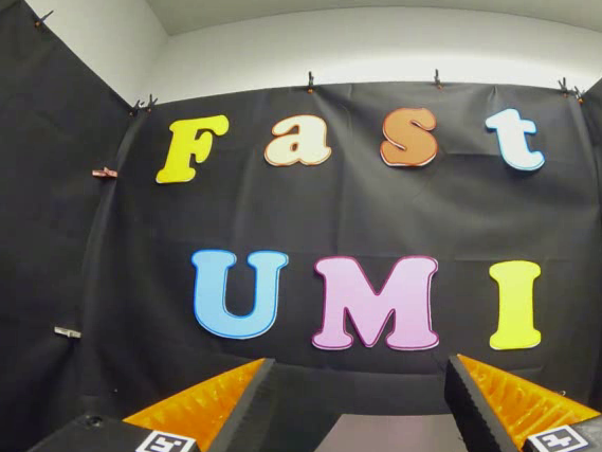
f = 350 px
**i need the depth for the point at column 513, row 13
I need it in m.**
Estimated at 1.778 m.

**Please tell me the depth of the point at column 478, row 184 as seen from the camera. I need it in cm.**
97.2 cm.

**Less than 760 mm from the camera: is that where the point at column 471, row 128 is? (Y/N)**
N

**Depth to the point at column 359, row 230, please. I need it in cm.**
Approximately 101.7 cm.

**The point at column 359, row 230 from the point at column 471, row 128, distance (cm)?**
I'd say 57.7 cm.

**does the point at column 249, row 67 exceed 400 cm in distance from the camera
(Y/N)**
N

